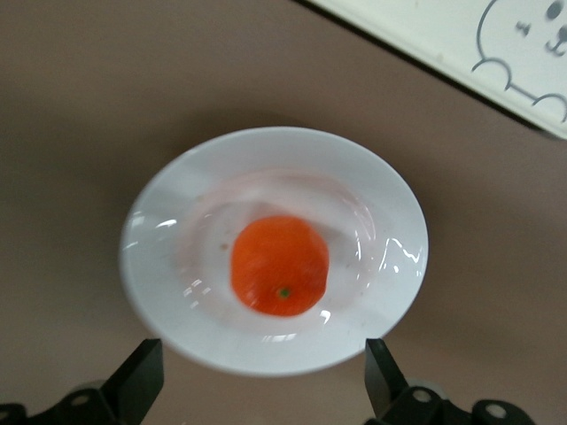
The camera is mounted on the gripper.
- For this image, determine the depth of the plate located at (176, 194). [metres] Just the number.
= 0.235
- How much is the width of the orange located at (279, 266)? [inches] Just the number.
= 2.7
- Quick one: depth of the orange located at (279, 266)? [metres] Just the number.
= 0.229
